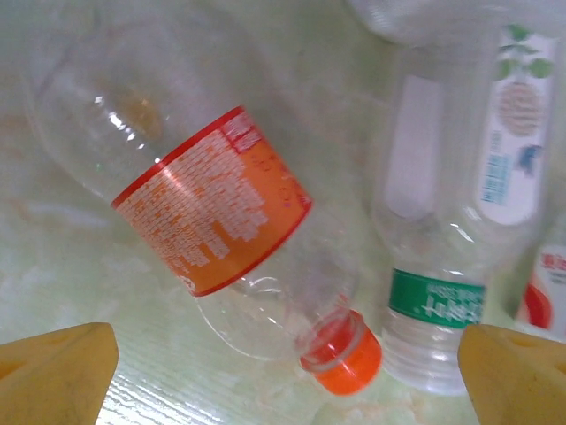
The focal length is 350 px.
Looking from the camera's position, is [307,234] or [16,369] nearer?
[16,369]

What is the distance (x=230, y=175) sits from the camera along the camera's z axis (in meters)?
0.101

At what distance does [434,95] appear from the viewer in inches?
7.58

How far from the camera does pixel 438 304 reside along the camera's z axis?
142 mm

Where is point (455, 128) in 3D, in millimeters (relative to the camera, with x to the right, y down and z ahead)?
(68, -33, 136)

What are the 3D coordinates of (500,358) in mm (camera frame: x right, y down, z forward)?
(49, 33, 77)

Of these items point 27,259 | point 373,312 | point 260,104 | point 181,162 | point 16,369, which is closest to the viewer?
point 16,369

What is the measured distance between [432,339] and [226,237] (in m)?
0.101

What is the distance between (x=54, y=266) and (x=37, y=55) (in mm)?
84

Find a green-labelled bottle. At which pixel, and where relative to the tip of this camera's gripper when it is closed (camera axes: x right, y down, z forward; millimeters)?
[438, 266], offset (66, -7, 54)

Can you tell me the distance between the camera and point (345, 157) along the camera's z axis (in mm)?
177

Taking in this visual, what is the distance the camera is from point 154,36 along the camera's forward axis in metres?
0.148

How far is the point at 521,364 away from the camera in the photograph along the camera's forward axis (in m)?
0.070

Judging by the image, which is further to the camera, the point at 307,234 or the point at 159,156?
the point at 307,234

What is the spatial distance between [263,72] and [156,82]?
49 millimetres

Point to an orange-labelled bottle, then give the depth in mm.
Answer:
(212, 204), 99 mm

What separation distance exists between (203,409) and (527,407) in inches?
5.21

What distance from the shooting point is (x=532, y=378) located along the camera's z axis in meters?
0.067

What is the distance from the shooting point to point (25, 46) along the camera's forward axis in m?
0.134
